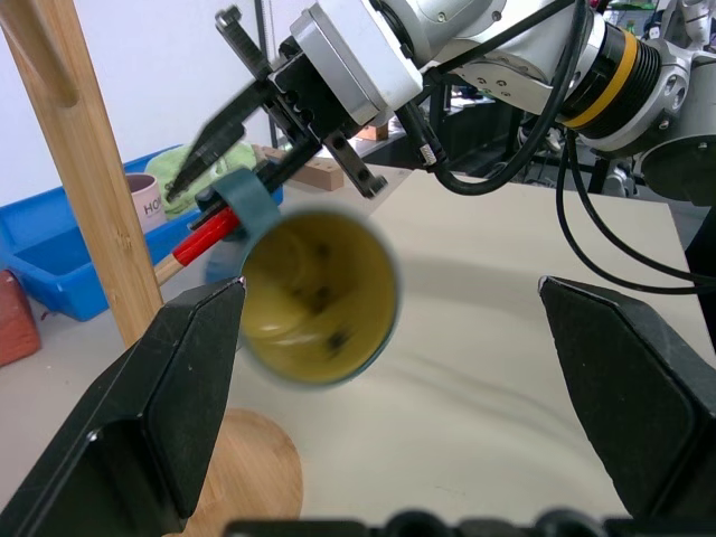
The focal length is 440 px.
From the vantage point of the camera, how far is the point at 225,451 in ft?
1.03

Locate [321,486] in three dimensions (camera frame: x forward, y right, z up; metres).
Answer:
(0.302, -0.025, -0.148)

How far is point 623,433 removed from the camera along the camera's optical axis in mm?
72

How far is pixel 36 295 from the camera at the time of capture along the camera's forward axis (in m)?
0.48

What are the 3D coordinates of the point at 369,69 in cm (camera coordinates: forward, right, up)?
(17.3, 0.5, 7.9)

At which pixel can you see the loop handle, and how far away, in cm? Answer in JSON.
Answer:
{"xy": [248, 200], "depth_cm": 18.6}

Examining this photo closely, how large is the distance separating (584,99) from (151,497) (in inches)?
10.81

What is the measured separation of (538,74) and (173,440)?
246 millimetres

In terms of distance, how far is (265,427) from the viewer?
0.33 meters

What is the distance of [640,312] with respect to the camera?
0.08 m

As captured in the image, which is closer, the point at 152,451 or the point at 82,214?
the point at 152,451

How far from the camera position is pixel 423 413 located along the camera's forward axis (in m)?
0.34

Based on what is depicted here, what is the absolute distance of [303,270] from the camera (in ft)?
0.77

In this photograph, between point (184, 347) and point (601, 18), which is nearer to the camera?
point (184, 347)

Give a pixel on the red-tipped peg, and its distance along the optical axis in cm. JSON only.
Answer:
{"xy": [203, 237], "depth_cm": 19.8}

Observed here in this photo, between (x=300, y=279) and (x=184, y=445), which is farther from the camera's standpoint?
(x=300, y=279)

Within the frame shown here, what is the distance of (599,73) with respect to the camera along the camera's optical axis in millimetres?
236
